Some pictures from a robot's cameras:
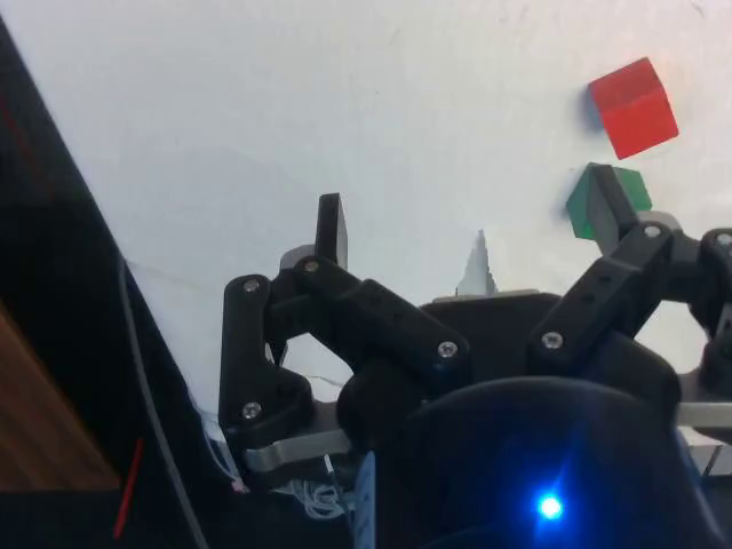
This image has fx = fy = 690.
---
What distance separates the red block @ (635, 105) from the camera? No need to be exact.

0.53 m.

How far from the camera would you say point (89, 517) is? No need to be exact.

1.23 m.

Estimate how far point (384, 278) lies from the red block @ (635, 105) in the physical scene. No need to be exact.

0.31 m.

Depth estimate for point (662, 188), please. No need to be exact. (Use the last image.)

0.64 m.

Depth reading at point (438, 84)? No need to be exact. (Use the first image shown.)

0.57 m.

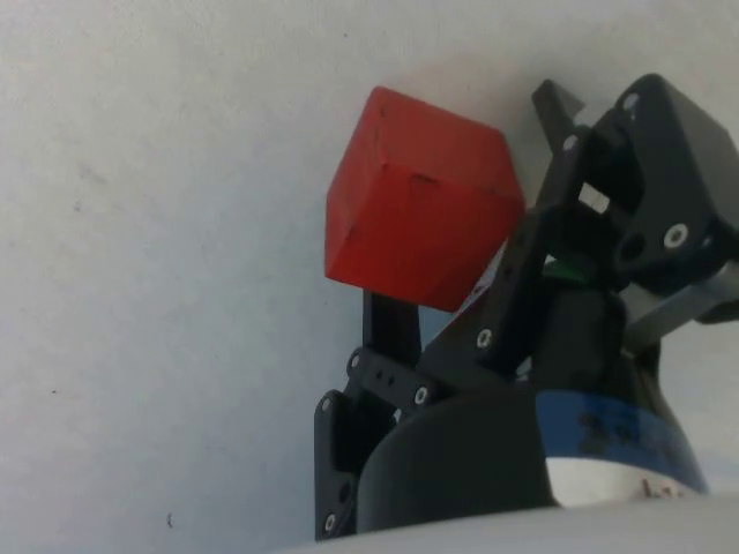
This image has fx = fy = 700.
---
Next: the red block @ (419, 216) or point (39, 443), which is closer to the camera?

The red block @ (419, 216).

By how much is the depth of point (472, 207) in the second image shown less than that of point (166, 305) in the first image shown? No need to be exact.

0.56 m.

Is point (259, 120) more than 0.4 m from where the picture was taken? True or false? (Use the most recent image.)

False.

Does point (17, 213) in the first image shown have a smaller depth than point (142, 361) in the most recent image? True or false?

False.

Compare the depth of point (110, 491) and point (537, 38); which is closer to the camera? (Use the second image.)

Point (537, 38).

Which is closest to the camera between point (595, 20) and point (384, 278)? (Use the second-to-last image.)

Point (595, 20).

